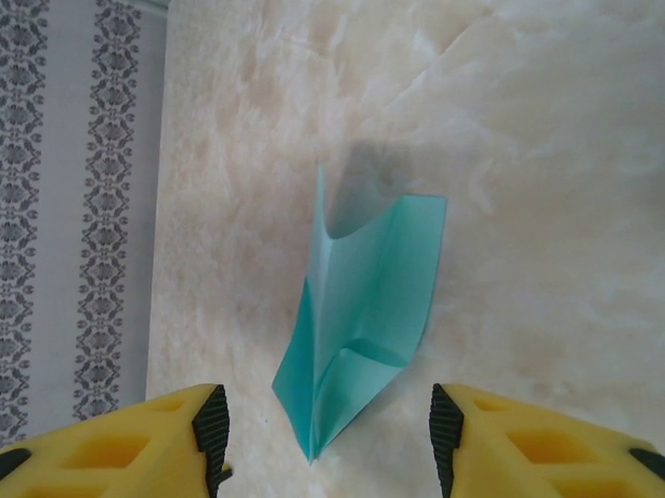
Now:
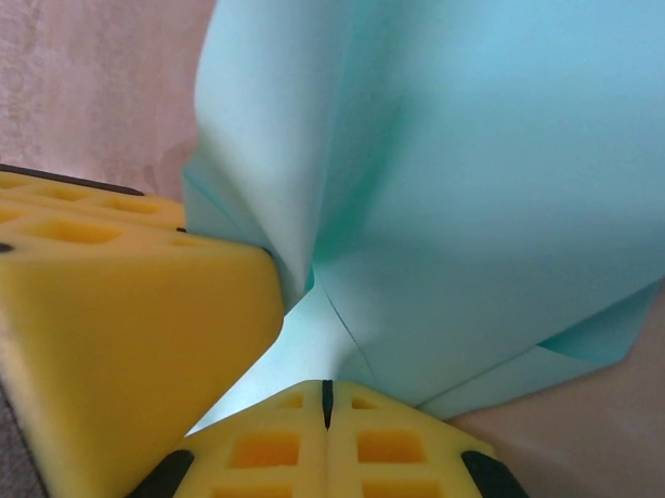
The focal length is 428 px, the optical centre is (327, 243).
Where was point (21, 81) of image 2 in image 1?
[222, 239]
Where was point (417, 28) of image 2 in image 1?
[428, 293]
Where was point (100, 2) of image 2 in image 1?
[284, 219]
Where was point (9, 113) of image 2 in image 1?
[210, 254]
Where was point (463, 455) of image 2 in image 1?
on the gripper
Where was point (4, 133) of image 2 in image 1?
[206, 265]
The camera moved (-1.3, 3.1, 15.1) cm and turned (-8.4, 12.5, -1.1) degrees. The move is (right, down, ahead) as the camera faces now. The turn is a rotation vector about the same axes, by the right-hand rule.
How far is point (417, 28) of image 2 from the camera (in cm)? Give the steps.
In image 1: (428, 293)
Lens distortion: small
Corrected for the turn = (428, 293) rotated by (8.4, -12.5, 1.1) degrees = (332, 230)
Disparity in y = 230 - 28 = 202 px
Pixels from centre = 230 - 243 = -13 px
Depth = (focal length × move down - pixels from centre × move ahead) / disparity = (428 × 3.1 - (-13) × 15.1) / 202 = (1326.8 - (-196.3)) / 202 = 1523.1 / 202 = 7.5 cm
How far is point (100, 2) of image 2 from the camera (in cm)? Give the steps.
In image 1: (284, 219)
Lens distortion: small
Corrected for the turn = (284, 219) rotated by (8.4, -12.5, 1.1) degrees = (185, 150)
Disparity in y = 150 - 2 = 148 px
Pixels from centre = 150 - 243 = -93 px
Depth = (focal length × move down - pixels from centre × move ahead) / disparity = (428 × 3.1 - (-93) × 15.1) / 148 = (1326.8 - (-1404.3)) / 148 = 2731.1 / 148 = 18.5 cm
